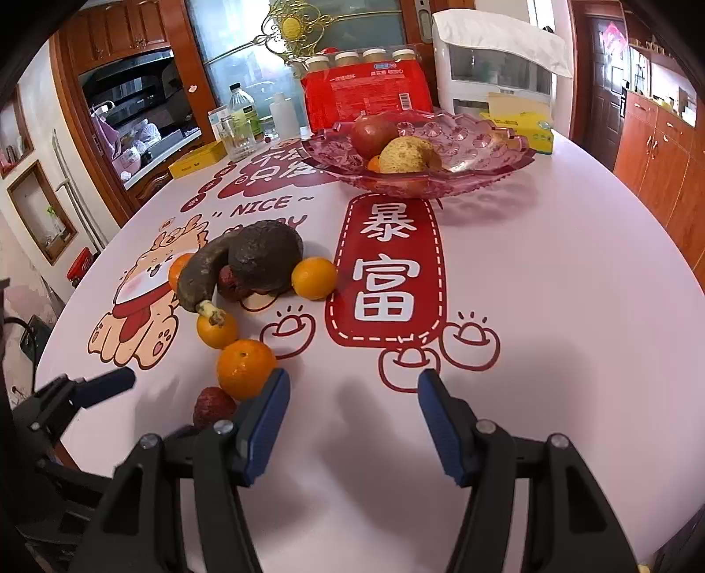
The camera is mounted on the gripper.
Query: For this image, is the point at column 480, row 304 less than 120 mm away from the camera? (yes/no)
Result: No.
Query: For this image, is the point at column 138, row 209 less than 2000 mm away from the camera? (yes/no)
Result: Yes.
Query: For this image, is the point at column 354, row 519 less than 70 mm away from the camera? (yes/no)
Result: No.
